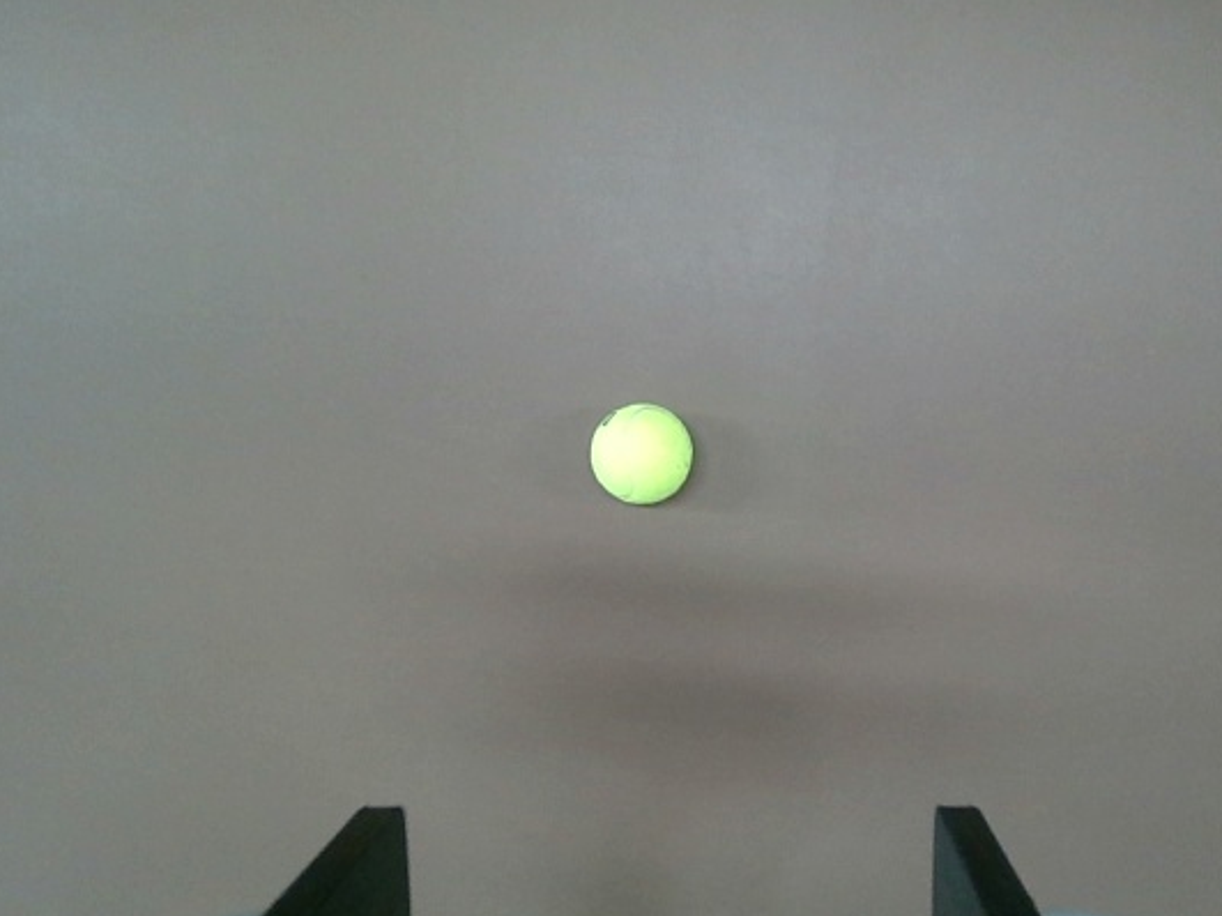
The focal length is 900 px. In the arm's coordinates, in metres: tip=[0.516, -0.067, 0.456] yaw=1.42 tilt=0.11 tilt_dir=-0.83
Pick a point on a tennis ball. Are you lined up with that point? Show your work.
Tennis ball: pixel (643, 445)
Spot straight below the gripper: (759, 460)
Offset right in the picture ≈ -0.072 m
Offset up in the picture ≈ 0.018 m
Picture right, in the arm's axes = (cos(yaw), sin(yaw)) = (cos(1.42), sin(1.42)) = (0.150, 0.989)
Picture up, in the arm's axes = (-sin(yaw), cos(yaw)) = (-0.989, 0.150)
Move = offset right × picture right + offset up × picture up = -0.072 × (0.150, 0.989) + 0.018 × (-0.989, 0.150) = (-0.029, -0.069) m
New position = tip + move = (0.516, -0.067) + (-0.029, -0.069) = (0.487, -0.136) m
Length of the move = √((-0.029)² + (-0.069)²) = 0.075 m
Lined up (within 0.02 m)? 0.075 ≥ 0.02, so no
